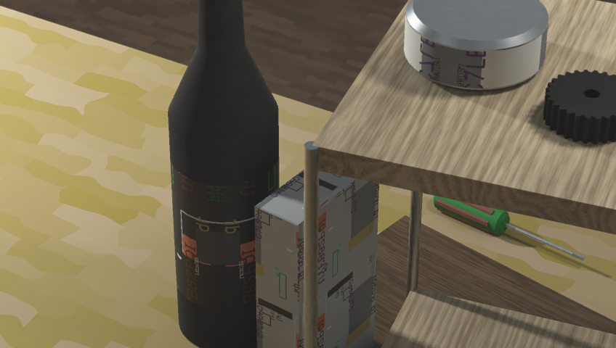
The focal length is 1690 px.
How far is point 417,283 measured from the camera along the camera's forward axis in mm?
1267

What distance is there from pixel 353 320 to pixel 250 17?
1766 millimetres

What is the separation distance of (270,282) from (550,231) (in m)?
0.318

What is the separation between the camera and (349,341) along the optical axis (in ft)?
3.948

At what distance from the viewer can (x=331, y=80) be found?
275.0 cm

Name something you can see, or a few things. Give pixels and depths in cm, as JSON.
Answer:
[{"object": "can", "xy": [476, 42], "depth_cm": 97.5}, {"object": "screwdriver", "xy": [488, 220], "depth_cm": 134.5}]

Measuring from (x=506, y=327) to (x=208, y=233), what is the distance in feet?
0.765

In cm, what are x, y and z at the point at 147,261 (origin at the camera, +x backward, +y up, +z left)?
(-132.4, -6.9, 12.6)

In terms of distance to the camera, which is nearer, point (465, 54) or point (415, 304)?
point (465, 54)

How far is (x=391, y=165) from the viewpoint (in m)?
0.936

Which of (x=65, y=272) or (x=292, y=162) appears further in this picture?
(x=292, y=162)

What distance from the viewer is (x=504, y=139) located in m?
0.954

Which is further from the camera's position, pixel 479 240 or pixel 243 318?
pixel 479 240

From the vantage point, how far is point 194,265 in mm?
1197

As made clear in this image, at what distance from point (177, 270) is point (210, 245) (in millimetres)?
54

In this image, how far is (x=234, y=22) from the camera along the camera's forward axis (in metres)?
1.106

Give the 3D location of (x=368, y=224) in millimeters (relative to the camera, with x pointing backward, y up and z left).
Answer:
(-1164, -35, -42)

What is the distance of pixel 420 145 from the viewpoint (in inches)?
37.34
